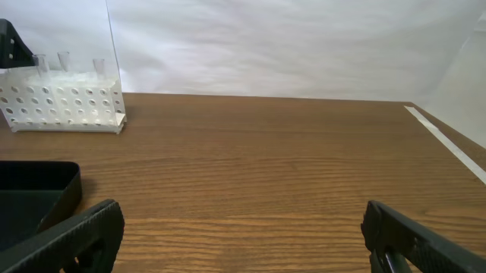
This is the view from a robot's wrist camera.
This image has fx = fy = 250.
distance from camera to the tray seen at (34, 189)?
A) 7.2 centimetres
B) 15.0 centimetres
C) 31.3 centimetres
=> C) 31.3 centimetres
Distance the end effector must still advance to come level with the rack seen at (64, 106)?
A) 60.5 centimetres
B) 28.5 centimetres
=> B) 28.5 centimetres
can u tell if the tray seen at (34, 189) is left or right of gripper
A) left
B) right
=> A) left
How far laterally do the gripper fingers have to travel to be aligned with the rack seen at (64, 106)?
A) 31.6 centimetres to the right
B) 31.6 centimetres to the left
=> B) 31.6 centimetres to the left
